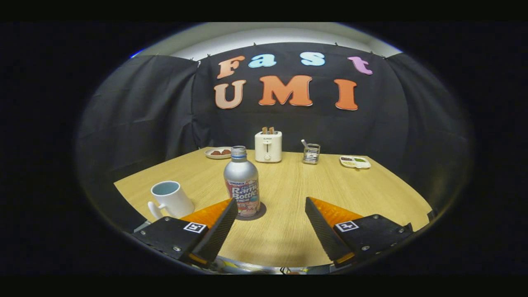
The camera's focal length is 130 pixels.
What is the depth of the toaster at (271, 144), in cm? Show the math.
Actual size: about 13.7 cm
Opposite edges: (254, 144), (281, 144)
Size in the image = 281 - 254 = 27 px
Distance = focal length * actual size / size in the image = 130 * 13.7 / 27 = 66.0 cm
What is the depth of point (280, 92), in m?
0.84
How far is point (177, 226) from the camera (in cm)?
6.1
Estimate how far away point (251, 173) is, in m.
0.24
